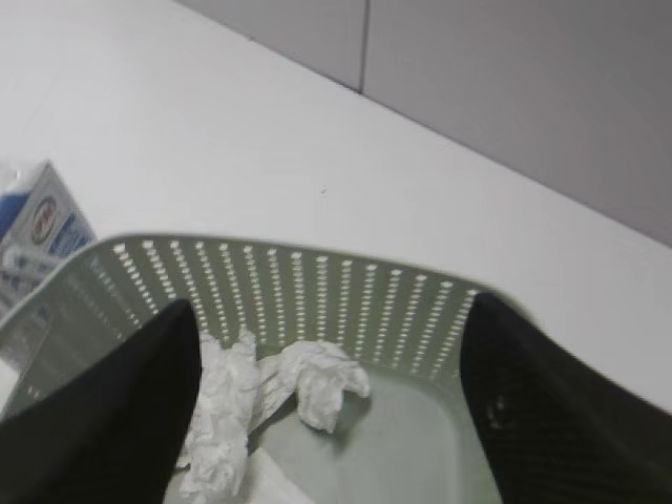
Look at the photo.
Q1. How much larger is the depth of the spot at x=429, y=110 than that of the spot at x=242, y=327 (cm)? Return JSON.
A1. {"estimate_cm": 11.2}

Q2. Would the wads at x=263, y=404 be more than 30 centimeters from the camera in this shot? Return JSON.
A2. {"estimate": false}

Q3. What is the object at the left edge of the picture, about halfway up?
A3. A blue and white box or carton

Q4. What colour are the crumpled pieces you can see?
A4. The crumpled pieces are white.

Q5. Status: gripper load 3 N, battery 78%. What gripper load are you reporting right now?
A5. My reported gripper load is 3 N.

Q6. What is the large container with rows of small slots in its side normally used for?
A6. It is normally used for holding or carrying things, such as household items or rubbish.

